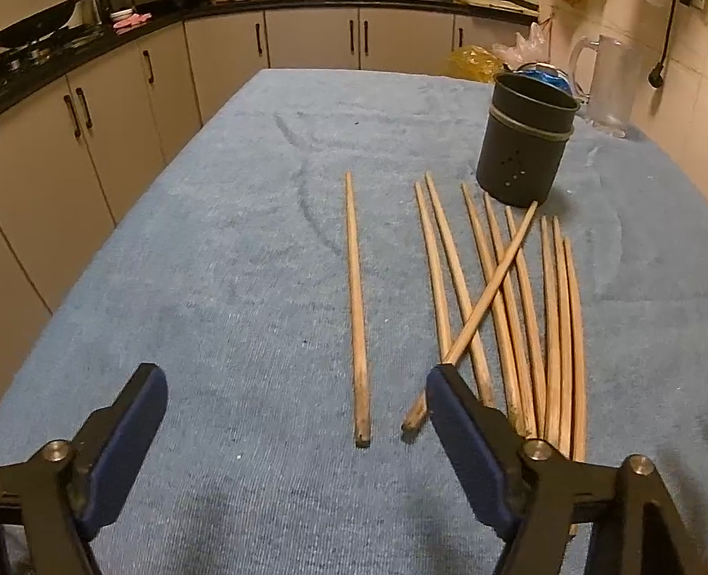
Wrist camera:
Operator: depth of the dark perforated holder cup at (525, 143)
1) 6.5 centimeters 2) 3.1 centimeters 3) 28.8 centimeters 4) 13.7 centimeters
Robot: 3) 28.8 centimeters
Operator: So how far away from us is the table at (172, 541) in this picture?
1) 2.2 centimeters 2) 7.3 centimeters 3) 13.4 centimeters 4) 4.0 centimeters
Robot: 3) 13.4 centimeters
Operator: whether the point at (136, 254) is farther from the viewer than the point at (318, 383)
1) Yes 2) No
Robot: 1) Yes
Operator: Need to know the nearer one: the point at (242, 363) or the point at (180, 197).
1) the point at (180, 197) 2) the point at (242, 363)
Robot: 2) the point at (242, 363)
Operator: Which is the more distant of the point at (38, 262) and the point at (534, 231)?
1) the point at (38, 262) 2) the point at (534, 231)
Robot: 1) the point at (38, 262)
